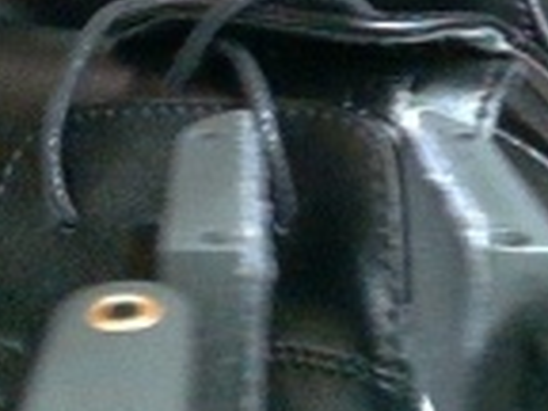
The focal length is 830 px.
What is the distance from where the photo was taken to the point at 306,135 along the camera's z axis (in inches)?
4.34

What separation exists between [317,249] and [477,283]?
0.027 metres

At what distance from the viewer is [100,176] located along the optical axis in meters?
0.120

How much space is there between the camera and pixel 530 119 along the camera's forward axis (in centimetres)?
12.9

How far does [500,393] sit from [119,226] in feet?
0.182

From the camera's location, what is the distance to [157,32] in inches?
5.42

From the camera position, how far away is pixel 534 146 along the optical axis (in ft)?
0.426

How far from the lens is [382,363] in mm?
94

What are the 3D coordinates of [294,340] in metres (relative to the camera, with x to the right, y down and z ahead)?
(0.002, 0.015, 0.097)

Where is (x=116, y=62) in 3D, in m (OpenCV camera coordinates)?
(-0.027, -0.024, 0.138)

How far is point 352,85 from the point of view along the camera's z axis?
123 mm

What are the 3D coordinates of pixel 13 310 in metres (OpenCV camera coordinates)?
(-0.035, 0.014, 0.112)

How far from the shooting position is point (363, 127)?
106mm

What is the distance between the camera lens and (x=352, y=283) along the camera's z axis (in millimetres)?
97
